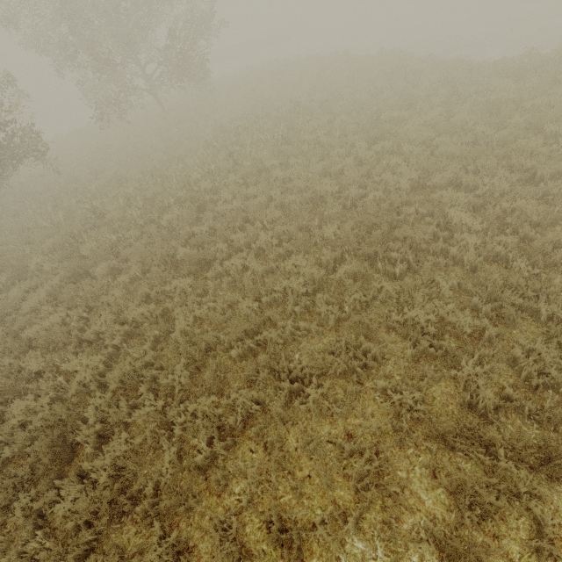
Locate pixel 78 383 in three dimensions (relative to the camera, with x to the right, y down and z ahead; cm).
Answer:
(-396, 200, 550)

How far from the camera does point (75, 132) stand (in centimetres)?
2711

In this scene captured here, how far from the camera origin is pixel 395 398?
369cm

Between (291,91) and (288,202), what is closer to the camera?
(288,202)

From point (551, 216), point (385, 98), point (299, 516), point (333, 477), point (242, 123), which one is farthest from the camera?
point (242, 123)

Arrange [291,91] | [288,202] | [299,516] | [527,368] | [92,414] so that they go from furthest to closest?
[291,91]
[288,202]
[92,414]
[527,368]
[299,516]

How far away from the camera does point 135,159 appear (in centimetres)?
1591

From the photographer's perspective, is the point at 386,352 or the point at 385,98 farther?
the point at 385,98

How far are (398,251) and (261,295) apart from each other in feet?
10.0

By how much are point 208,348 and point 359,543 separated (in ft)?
12.4

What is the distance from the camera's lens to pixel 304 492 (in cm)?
364

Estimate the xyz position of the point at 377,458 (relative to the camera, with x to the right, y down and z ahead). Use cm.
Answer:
(127, 234, 370)

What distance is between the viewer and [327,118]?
1242 centimetres

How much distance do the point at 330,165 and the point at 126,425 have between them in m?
8.66

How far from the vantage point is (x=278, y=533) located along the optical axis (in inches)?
128

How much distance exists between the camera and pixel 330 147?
10141 millimetres

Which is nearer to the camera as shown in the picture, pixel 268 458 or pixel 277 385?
pixel 268 458

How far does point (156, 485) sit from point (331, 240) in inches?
219

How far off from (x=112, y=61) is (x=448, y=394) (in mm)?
22026

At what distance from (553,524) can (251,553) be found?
10.8ft

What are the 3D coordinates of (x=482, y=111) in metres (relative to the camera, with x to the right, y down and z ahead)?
(6.41, -5.40, 8.94)

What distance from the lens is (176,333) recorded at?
5.41 m

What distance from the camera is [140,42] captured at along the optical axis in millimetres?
16766
